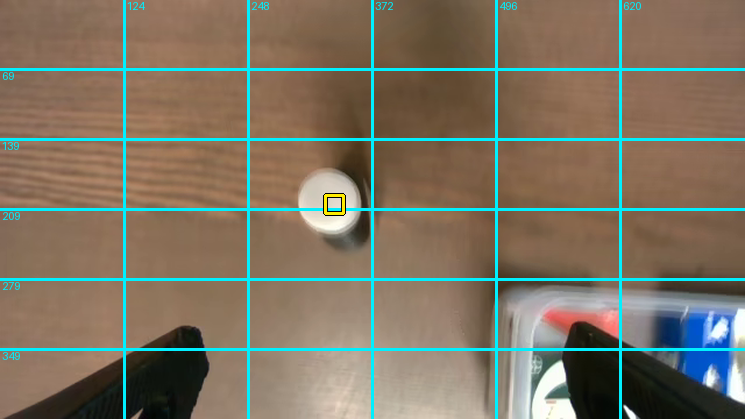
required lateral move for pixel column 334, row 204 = left
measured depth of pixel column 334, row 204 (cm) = 18.2
